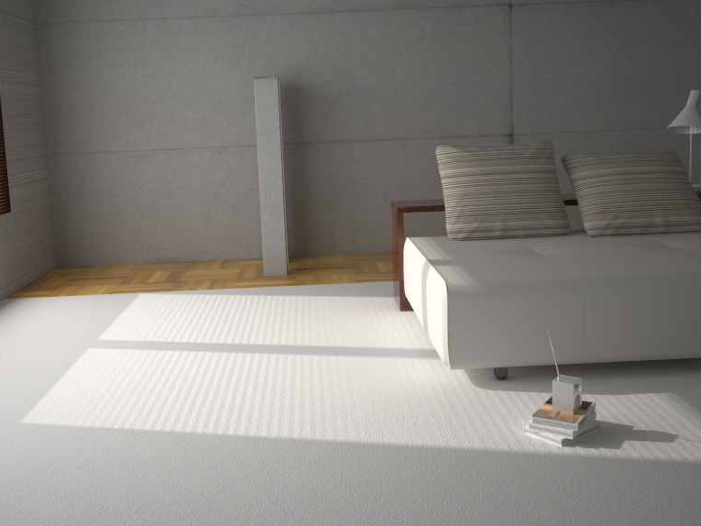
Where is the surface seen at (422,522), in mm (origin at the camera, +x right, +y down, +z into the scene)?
(237, 854, 2726)

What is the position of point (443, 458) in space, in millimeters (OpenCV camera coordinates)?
(359, 760, 3214)

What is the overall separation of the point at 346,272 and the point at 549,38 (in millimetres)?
3000

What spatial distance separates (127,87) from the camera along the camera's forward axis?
7511mm

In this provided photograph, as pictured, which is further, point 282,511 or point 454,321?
point 454,321

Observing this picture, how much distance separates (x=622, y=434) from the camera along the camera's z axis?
11.1 ft

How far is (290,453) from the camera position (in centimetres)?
331

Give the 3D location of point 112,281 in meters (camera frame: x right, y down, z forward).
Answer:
(-2.06, 0.16, 6.96)

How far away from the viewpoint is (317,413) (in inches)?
147

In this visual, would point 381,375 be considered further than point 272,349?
No

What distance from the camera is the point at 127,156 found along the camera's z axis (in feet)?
25.0

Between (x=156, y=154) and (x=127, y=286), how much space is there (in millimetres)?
1522

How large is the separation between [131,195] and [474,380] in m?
4.66

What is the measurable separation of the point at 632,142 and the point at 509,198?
3274 millimetres

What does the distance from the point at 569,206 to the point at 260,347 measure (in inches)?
167

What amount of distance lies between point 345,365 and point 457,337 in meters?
0.74

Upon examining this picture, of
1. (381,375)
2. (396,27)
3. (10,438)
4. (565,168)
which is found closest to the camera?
(10,438)

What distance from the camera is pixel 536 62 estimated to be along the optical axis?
768cm

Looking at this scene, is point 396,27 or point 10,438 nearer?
point 10,438

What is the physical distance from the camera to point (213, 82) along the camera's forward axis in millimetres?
7547

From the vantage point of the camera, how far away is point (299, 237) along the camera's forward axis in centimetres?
786

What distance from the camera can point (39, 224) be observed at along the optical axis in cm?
730

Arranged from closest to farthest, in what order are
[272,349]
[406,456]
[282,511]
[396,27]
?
[282,511] → [406,456] → [272,349] → [396,27]
